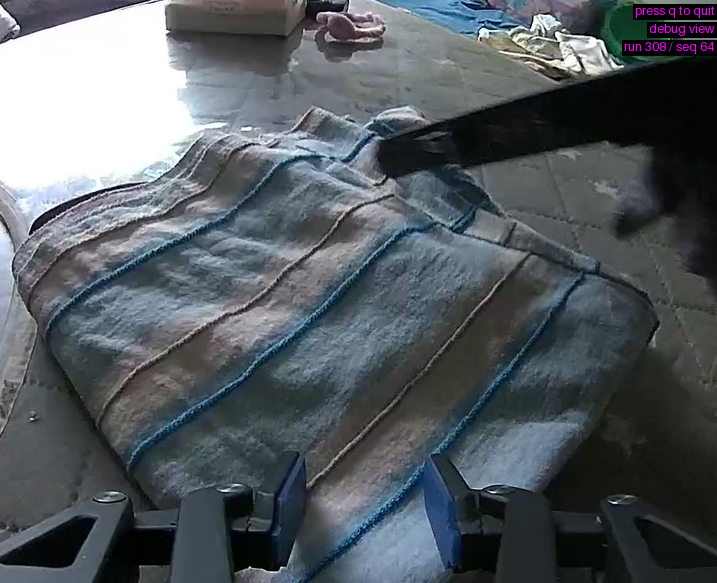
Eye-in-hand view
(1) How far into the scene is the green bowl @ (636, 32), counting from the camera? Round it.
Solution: around 154 centimeters
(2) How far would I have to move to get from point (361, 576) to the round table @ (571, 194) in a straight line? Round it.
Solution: around 28 centimeters
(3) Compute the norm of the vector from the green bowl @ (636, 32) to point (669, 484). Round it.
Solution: around 182 centimeters
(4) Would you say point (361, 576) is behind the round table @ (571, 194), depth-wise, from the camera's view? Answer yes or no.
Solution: no
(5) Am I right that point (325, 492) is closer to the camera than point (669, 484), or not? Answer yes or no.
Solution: yes
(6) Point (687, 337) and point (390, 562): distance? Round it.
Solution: around 21 centimeters
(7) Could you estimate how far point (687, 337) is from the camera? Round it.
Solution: around 26 centimeters
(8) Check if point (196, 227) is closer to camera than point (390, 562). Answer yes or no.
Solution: no
